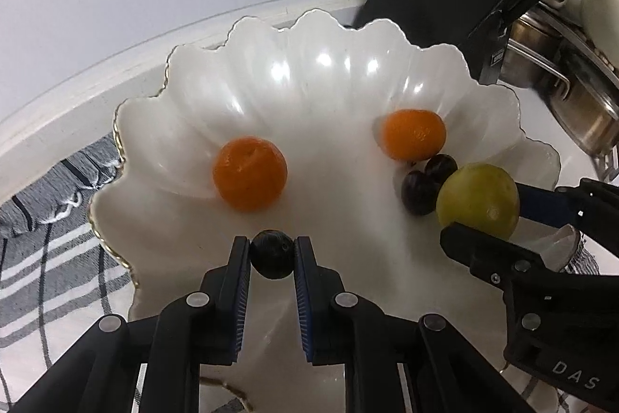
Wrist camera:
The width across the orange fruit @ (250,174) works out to 44 millimetres.
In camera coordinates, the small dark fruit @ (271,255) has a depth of 112 millimetres.
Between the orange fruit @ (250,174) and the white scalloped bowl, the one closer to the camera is the orange fruit.
